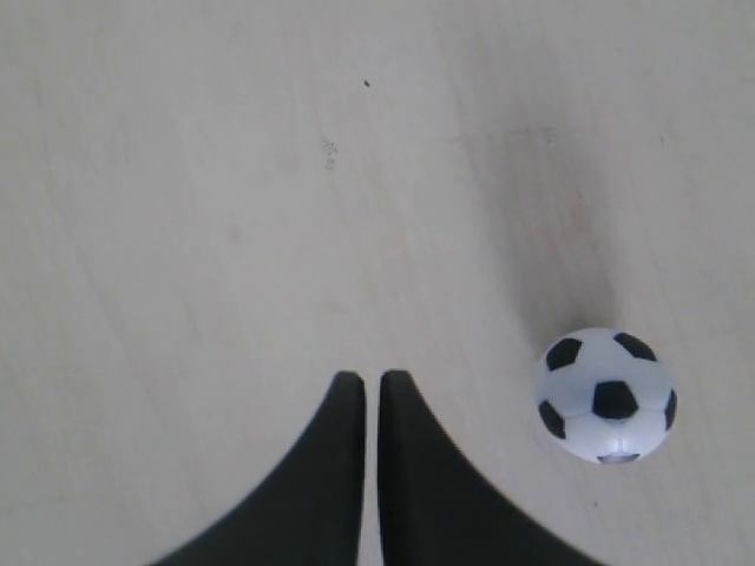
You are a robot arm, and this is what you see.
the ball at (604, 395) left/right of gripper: right
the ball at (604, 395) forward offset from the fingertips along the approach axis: 18 mm
